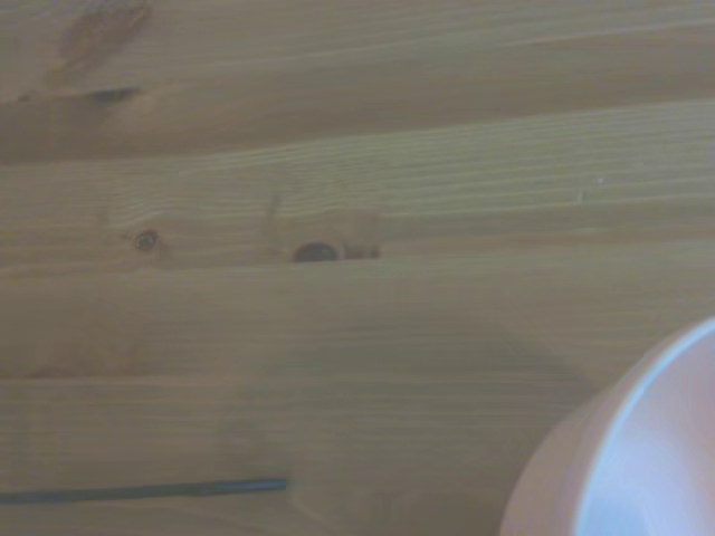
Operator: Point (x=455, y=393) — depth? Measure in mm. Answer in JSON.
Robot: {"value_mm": 265}
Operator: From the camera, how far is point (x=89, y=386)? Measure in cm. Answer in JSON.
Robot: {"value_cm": 29.5}
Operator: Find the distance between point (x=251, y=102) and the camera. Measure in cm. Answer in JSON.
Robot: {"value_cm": 31.9}
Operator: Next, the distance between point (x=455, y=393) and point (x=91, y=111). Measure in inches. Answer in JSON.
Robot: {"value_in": 8.6}
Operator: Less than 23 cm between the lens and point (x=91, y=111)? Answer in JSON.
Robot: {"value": false}
